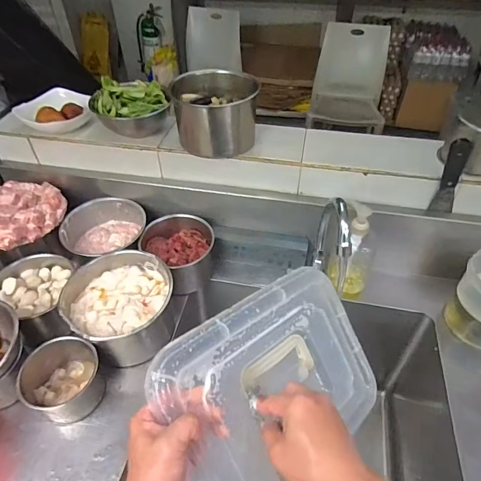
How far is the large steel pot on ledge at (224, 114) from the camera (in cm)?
73.5
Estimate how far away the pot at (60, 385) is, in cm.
61.4
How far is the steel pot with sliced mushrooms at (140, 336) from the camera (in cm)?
69.4
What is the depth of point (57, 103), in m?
0.747
